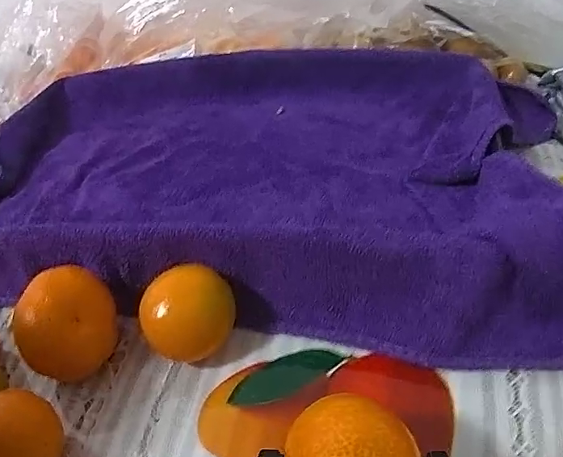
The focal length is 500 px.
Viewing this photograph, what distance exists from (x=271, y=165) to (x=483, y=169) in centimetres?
11.1

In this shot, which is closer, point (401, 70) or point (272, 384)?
point (272, 384)

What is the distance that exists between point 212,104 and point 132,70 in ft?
0.251

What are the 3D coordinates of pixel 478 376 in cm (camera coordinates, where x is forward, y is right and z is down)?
(15.1, 6.5, 4.8)

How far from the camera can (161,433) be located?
0.153 meters

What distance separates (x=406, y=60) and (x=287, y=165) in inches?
4.60

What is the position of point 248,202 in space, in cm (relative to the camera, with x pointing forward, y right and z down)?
(24.4, -1.6, -1.3)

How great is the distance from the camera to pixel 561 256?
0.146m

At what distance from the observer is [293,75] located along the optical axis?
33.5cm

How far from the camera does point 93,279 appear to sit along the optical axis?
174 millimetres

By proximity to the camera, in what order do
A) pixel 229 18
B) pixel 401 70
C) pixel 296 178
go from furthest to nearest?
pixel 229 18
pixel 401 70
pixel 296 178

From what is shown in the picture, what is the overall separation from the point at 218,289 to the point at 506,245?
0.315 ft

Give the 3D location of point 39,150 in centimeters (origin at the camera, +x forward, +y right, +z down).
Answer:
(34.0, -18.0, -6.5)

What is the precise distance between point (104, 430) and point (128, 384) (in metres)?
0.020

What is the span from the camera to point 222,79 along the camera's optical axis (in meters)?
0.349

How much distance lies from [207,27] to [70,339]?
306 millimetres

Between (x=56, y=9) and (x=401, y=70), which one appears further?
(x=56, y=9)

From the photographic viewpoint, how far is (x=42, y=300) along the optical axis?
16.2 cm

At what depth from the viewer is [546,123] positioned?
28.4 centimetres

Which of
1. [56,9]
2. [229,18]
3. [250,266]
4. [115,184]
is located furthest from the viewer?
[56,9]

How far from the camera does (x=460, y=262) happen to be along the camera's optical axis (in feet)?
0.491

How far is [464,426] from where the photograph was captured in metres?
0.138

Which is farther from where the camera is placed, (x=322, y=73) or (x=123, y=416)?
(x=322, y=73)
